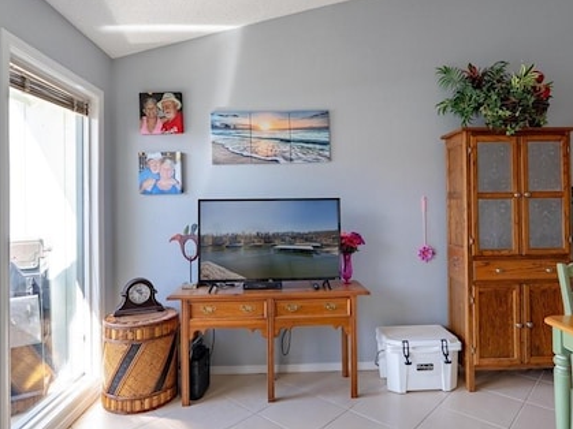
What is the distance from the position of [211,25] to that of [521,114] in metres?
2.34

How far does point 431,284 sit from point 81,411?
8.47 feet

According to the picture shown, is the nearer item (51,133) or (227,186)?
(51,133)

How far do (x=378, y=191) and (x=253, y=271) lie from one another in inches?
45.5

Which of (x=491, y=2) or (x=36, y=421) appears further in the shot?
(x=491, y=2)

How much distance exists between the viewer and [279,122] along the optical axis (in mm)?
2837

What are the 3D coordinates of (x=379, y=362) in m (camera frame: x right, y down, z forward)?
(0.71, 1.11, 2.77)

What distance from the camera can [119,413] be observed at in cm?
240

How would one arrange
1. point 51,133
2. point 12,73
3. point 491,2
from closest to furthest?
point 12,73, point 51,133, point 491,2

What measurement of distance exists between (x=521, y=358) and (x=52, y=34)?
3641 mm

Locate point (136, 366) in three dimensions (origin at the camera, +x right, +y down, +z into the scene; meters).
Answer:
(-0.93, 0.94, 2.37)

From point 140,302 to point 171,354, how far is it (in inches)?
16.0

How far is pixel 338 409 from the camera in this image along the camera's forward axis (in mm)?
2371

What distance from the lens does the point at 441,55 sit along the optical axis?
2832 millimetres

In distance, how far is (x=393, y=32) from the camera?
283cm

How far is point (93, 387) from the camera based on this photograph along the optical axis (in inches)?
102

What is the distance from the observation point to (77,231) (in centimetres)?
264

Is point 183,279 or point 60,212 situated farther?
point 183,279

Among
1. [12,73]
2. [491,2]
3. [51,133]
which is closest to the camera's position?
[12,73]

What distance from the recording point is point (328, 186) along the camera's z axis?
2.87 meters

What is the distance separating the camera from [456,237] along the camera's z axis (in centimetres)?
268

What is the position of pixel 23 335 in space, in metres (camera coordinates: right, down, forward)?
(-1.45, 0.66, 2.12)

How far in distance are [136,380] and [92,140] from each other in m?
1.68
